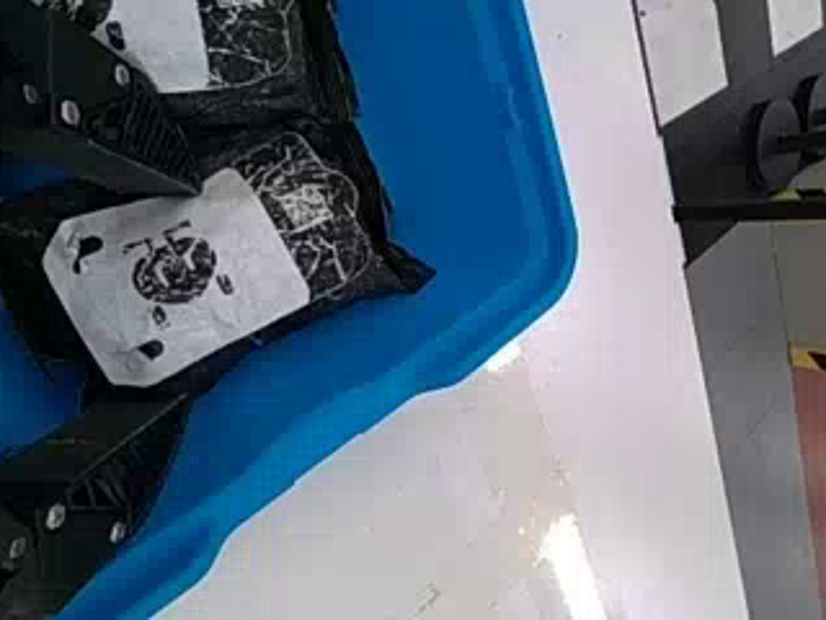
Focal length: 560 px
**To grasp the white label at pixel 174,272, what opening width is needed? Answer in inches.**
Looks like 2.4 in.

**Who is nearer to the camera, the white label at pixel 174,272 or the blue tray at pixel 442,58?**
That would be the white label.

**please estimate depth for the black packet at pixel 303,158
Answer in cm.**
The black packet at pixel 303,158 sits about 17.9 cm away.

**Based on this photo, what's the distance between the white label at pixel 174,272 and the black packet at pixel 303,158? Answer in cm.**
That's roughly 5.5 cm.

